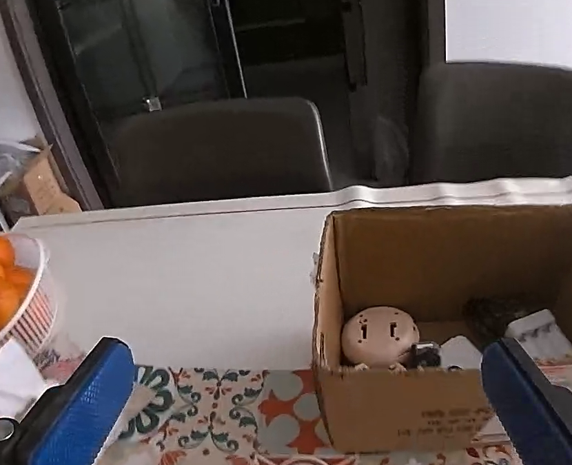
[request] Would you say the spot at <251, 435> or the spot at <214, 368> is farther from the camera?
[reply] The spot at <214, 368>
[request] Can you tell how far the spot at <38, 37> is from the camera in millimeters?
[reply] 1356 millimeters
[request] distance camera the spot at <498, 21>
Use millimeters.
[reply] 1131 millimeters
